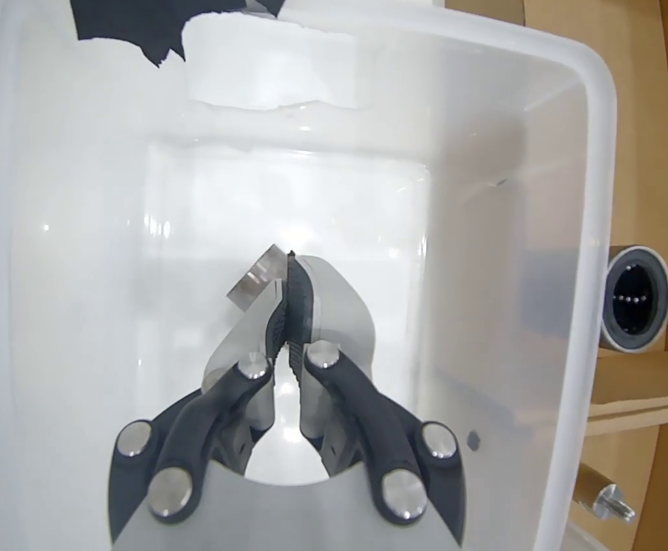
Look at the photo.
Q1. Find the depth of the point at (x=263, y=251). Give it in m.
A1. 0.182 meters

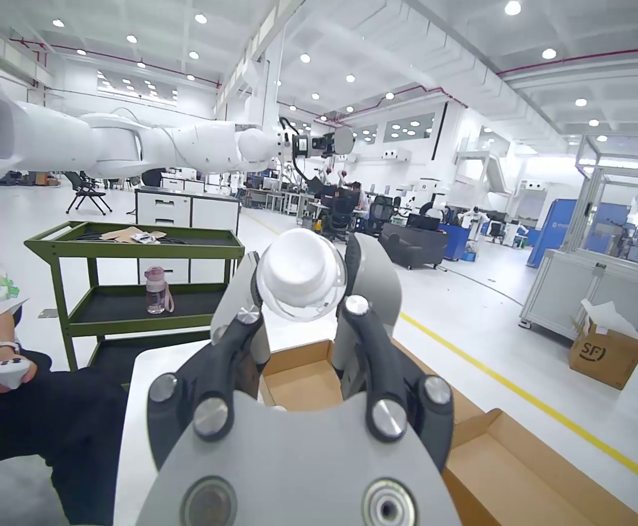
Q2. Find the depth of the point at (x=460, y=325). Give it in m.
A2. 2.057 meters

